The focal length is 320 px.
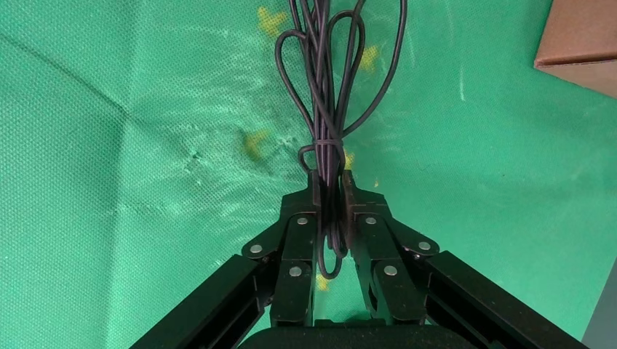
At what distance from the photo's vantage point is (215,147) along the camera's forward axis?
15.6 centimetres

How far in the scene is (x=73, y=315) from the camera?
6.03 inches

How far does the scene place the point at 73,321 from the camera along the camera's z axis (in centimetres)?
15.4

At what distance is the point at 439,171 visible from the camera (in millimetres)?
213

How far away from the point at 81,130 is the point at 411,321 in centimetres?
14.6

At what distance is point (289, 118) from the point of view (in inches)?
6.53

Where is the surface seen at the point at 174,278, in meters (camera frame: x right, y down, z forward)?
(-0.072, 0.053, 0.166)

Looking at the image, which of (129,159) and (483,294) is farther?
(129,159)

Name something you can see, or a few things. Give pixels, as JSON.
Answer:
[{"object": "thin black mouse cord", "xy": [328, 110]}]

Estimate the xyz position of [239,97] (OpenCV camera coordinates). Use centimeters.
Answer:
(-3.5, -3.9, 15.5)

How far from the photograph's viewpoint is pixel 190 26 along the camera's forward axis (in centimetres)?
13.9

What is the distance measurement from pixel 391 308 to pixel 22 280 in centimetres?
16.3

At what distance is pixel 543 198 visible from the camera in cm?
26.1

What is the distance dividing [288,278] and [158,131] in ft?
0.329

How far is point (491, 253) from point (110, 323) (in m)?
0.266

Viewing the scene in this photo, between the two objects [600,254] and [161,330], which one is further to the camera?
[600,254]

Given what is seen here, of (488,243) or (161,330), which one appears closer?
(161,330)

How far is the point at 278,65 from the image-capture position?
0.155 metres
